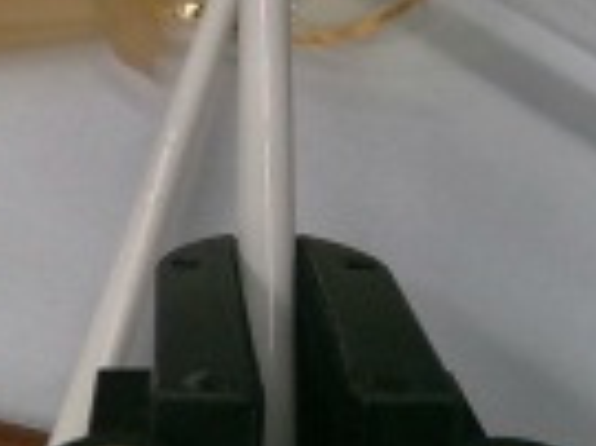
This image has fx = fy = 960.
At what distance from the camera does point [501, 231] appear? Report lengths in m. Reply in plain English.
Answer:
Around 0.156 meters.
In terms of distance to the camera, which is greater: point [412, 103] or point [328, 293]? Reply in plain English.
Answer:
Point [412, 103], by depth.
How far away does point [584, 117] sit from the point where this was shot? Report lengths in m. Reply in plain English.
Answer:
Maybe 0.165 meters.
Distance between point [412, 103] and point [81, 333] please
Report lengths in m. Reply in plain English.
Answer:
The distance is about 0.067 meters.
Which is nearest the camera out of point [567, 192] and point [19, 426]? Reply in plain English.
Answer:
The closer one is point [19, 426].
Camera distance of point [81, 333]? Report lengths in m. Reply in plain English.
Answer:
Estimated at 0.147 meters.
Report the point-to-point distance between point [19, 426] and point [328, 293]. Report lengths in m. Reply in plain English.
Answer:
Somewhere around 0.066 meters.
